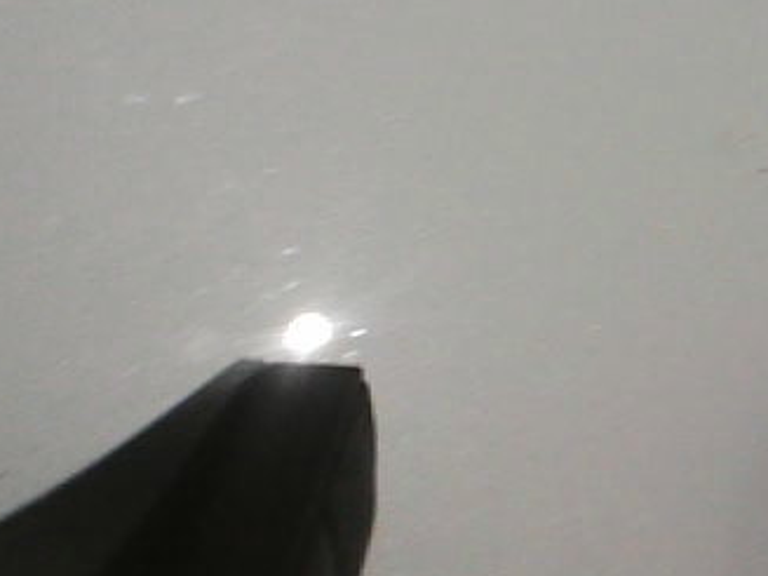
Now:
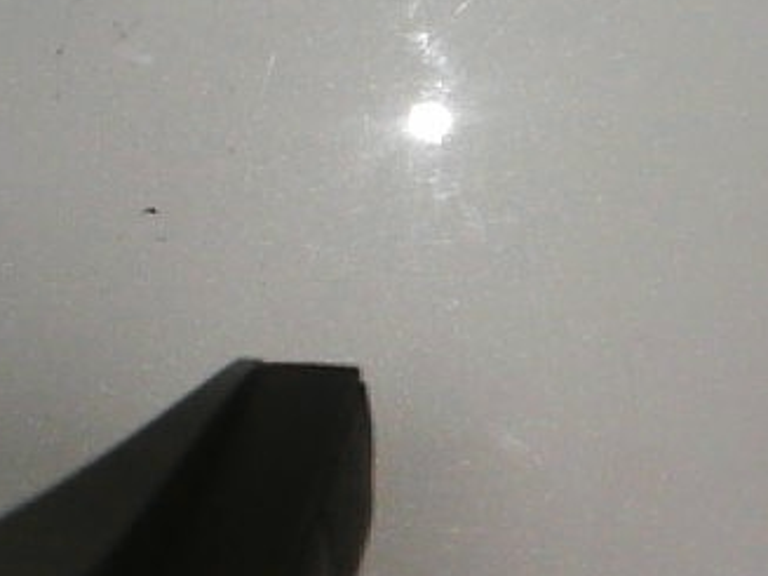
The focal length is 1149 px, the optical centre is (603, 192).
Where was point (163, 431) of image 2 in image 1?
on the gripper
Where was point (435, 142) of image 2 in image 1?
out of view
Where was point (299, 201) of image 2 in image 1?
out of view
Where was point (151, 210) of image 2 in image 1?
out of view
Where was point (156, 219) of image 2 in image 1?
out of view
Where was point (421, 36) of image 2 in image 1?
out of view
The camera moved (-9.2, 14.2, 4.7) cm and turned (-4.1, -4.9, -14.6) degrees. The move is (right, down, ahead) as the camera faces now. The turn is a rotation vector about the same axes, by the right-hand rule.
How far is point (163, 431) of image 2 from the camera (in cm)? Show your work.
In image 1: it moves with the camera, so can't triangulate
Estimated depth: about 9.5 cm
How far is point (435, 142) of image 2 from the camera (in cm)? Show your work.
In image 1: out of view, so can't triangulate
Estimated depth: about 28.7 cm
